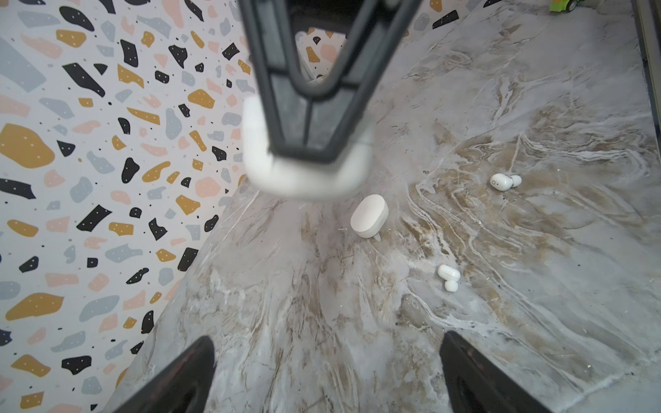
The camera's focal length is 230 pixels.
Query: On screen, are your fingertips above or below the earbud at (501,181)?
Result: below
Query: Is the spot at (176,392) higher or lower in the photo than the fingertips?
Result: lower
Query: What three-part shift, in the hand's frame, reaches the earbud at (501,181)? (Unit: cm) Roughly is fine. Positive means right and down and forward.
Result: [+20, -1, +18]
